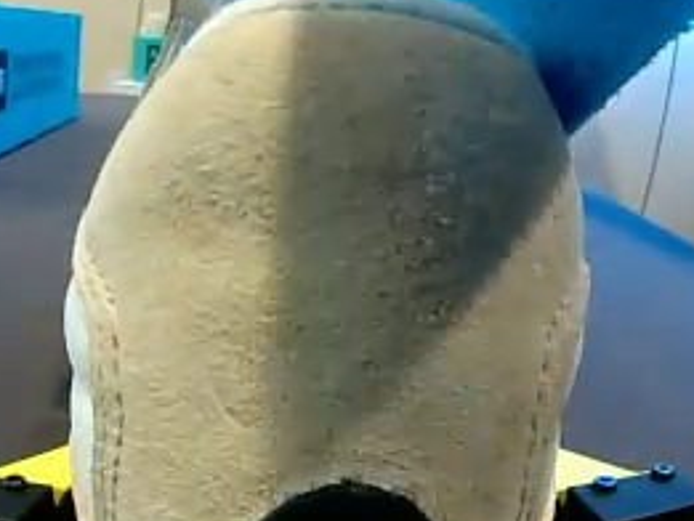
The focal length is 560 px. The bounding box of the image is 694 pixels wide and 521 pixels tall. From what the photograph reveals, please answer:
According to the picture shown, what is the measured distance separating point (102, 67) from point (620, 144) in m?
2.367

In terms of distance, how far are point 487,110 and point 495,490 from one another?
47mm

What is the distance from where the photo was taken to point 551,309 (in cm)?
6.7

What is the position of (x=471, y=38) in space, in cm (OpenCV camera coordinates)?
(1.5, -2.5, 6.0)

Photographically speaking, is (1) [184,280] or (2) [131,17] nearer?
(1) [184,280]

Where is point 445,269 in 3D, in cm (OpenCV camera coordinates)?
(1.1, 0.1, 6.3)

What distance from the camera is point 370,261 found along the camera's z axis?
6.2cm

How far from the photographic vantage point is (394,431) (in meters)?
0.064

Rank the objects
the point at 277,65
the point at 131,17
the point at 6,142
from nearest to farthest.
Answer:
the point at 277,65 → the point at 6,142 → the point at 131,17

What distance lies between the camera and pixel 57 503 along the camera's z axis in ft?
0.255

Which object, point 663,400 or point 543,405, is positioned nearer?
point 543,405

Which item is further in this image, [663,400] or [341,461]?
[663,400]

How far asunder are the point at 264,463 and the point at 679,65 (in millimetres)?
2706

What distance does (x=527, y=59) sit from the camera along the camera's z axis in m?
0.062

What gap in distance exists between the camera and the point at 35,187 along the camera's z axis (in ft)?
1.219

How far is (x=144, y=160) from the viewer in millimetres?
62

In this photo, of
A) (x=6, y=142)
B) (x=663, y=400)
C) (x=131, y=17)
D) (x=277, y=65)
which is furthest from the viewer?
(x=131, y=17)

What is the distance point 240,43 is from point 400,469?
0.053 m

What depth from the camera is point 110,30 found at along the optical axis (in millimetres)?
2229

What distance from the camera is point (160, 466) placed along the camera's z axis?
0.063m

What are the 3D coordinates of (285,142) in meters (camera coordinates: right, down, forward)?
(-0.007, -0.013, 0.060)

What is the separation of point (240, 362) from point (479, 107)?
0.039 metres
